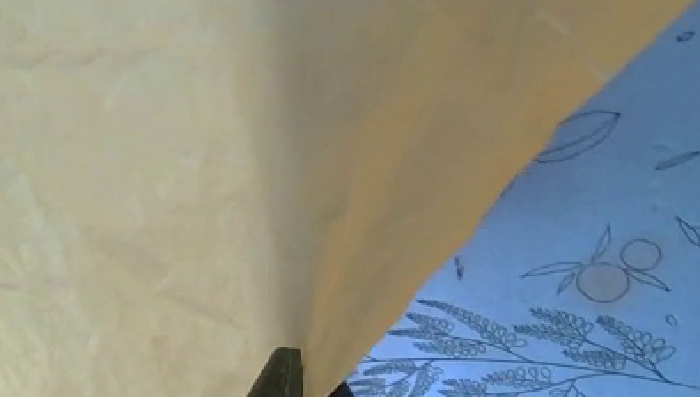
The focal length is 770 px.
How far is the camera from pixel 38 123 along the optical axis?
0.703 feet

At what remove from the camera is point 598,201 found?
0.177m

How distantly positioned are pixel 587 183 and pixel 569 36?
0.033 metres

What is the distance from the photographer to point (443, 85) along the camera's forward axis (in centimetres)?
17.4

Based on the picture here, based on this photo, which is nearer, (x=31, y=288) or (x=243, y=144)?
(x=243, y=144)

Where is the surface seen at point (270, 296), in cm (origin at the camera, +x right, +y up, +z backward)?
(-2.2, -2.7, -20.9)

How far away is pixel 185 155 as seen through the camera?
0.664 ft

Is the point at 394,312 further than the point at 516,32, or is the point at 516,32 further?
the point at 394,312

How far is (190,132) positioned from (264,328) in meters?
0.058

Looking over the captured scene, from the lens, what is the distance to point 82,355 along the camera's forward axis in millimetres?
242

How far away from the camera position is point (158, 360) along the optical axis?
0.232 m

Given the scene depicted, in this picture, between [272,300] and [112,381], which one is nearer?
[272,300]

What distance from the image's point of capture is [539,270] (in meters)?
0.187

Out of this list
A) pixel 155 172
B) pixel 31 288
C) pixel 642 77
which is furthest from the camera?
pixel 31 288

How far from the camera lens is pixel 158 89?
7.79 inches

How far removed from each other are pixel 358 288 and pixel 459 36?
6.7 cm

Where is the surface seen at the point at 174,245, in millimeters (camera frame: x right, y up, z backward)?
(-50, -13, -213)

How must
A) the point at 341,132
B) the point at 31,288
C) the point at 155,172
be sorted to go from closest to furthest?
the point at 341,132 < the point at 155,172 < the point at 31,288

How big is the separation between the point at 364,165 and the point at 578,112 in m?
0.050

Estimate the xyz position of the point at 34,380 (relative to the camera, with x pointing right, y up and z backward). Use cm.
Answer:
(-10.9, -6.3, -25.4)

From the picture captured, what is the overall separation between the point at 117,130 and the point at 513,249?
108 millimetres

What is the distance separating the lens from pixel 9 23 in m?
0.206

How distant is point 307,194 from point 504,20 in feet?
0.205
